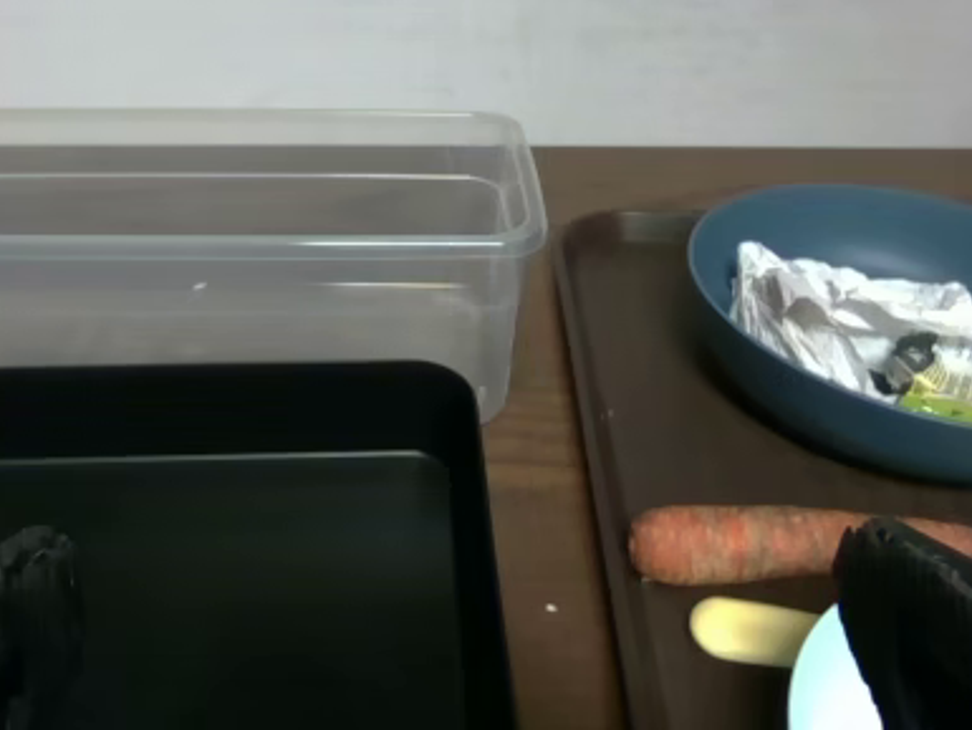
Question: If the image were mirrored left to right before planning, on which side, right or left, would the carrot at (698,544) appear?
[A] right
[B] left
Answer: [B]

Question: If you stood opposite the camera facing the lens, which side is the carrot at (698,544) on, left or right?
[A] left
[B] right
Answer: [A]

